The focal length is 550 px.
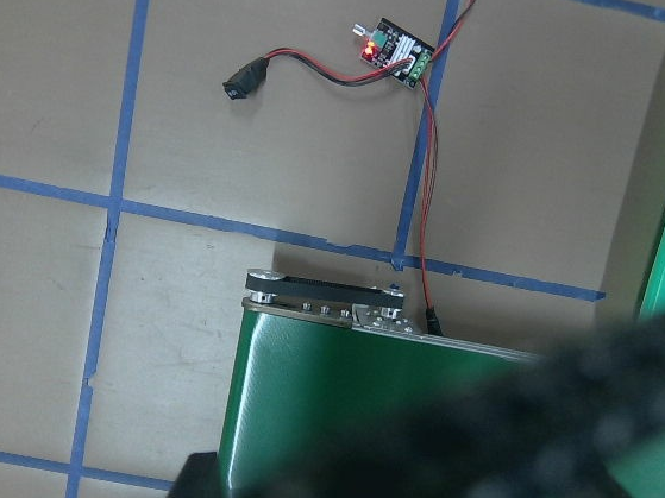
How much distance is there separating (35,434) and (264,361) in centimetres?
23.7

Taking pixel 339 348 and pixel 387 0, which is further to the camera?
pixel 387 0

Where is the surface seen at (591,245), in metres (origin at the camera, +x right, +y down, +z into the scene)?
(0.223, -0.003, 0.471)

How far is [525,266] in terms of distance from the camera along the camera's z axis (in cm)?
47.2

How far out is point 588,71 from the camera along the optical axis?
45.4 centimetres

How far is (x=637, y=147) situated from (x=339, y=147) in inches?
9.85

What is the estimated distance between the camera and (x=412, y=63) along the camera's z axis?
440 millimetres

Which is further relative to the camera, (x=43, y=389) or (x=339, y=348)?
(x=43, y=389)

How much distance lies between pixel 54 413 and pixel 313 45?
0.381 metres

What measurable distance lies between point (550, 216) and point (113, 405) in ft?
1.342

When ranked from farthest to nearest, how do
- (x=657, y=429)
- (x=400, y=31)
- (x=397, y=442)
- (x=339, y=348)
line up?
1. (x=400, y=31)
2. (x=339, y=348)
3. (x=657, y=429)
4. (x=397, y=442)

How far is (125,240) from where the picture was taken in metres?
0.461

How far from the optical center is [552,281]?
474 millimetres

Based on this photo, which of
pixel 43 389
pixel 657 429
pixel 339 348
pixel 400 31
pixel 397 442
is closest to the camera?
pixel 397 442

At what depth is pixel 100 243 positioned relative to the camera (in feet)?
1.511

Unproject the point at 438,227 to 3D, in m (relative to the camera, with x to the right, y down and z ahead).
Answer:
(0.090, -0.018, 0.466)

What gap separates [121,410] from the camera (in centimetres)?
47.8

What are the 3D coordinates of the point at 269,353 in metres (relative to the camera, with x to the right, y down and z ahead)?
(-0.046, 0.076, 0.401)

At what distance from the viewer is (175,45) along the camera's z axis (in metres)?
0.444

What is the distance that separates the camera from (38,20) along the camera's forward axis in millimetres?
440

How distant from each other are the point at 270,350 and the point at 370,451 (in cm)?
26.9

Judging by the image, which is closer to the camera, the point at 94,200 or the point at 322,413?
the point at 322,413

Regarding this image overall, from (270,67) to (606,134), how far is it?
0.283m
